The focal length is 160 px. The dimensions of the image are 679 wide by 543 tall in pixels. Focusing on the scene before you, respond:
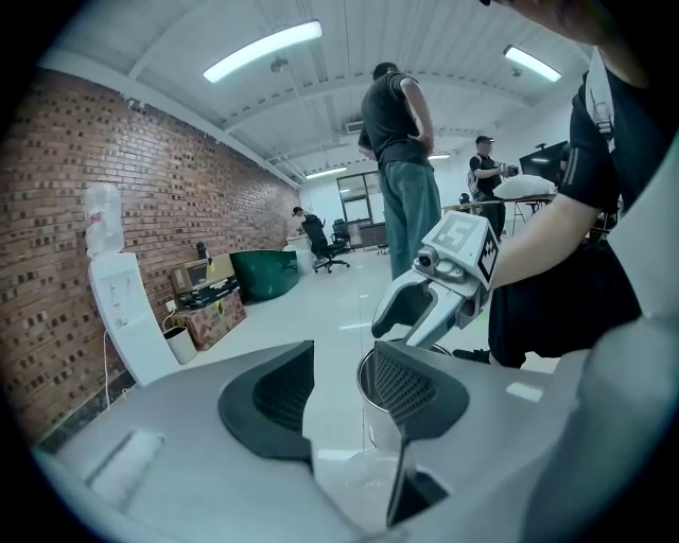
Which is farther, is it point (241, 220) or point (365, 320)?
point (241, 220)

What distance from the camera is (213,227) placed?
164.9cm

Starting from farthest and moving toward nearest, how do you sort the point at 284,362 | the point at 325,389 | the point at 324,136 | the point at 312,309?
1. the point at 324,136
2. the point at 312,309
3. the point at 325,389
4. the point at 284,362

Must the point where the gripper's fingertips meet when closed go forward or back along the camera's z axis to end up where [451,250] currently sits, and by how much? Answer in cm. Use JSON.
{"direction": "forward", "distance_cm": 5.9}

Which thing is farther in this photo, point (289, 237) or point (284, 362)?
point (289, 237)

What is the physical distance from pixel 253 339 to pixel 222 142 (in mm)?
2804

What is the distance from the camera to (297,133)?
8.124 ft

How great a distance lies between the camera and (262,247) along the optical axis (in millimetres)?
2695

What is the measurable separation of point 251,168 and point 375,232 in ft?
11.181

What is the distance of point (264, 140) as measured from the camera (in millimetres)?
2410

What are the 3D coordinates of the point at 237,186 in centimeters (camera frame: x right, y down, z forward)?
(-168.9, -128.8, 212.6)

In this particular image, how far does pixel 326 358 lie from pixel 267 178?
3745mm

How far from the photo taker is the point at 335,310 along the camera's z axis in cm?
136.7

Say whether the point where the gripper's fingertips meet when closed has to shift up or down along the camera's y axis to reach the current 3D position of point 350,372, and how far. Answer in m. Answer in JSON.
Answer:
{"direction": "down", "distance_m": 0.452}

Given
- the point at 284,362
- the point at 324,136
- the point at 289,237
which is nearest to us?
the point at 284,362

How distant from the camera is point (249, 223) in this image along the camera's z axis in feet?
7.894

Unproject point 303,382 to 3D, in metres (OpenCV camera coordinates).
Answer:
(-0.027, 0.079, 0.094)

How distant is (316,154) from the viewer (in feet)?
11.265

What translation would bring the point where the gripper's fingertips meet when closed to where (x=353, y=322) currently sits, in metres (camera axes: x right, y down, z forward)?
(0.070, 0.354, 1.006)

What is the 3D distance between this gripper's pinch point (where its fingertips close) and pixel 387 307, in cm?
11.9

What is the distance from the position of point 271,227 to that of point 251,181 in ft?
3.169

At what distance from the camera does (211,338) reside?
3.380 ft

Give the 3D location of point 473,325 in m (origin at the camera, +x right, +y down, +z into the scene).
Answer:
(0.769, 0.346, 0.759)

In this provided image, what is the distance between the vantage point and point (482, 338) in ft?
2.100

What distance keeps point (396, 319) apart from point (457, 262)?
116mm

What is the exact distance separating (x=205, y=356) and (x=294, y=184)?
4769mm

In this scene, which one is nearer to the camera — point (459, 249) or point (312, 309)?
point (459, 249)
